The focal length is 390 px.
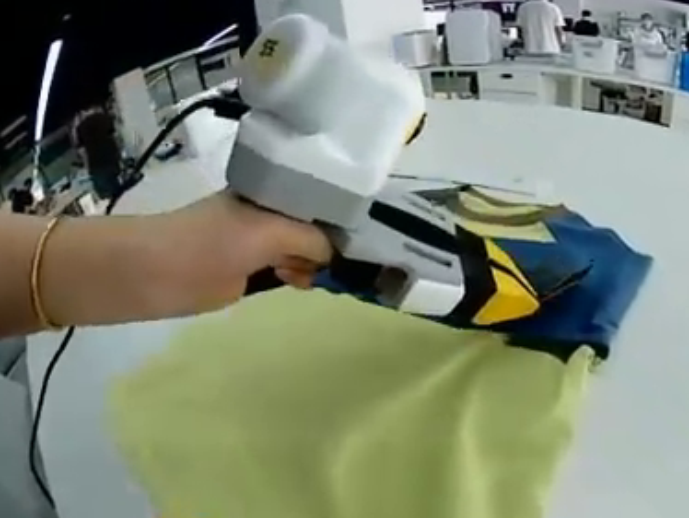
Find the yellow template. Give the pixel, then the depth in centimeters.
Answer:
(358, 487), 17.5 centimeters

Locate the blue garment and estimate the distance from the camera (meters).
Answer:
[579, 288], 0.249 meters

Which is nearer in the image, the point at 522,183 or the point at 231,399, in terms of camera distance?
the point at 231,399

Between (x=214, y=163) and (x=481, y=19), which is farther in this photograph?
(x=481, y=19)

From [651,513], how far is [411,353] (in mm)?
176

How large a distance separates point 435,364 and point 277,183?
15.3cm

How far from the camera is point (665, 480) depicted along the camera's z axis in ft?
0.39

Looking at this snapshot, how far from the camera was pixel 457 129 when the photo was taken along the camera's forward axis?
2.393ft

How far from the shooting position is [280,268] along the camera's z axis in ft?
0.64

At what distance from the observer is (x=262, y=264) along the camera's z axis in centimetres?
17.2

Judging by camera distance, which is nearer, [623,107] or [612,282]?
[612,282]

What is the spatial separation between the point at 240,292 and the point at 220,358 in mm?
141

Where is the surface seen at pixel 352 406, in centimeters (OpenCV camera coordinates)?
(0.3, 8.8, 22.2)

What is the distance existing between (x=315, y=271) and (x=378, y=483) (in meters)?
0.11

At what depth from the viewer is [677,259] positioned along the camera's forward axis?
26.2cm

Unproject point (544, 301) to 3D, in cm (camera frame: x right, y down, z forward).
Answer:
(14.0, 2.6, 24.7)

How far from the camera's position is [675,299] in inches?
8.71

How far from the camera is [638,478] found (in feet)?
0.42

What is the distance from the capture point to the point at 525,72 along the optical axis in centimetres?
193.0
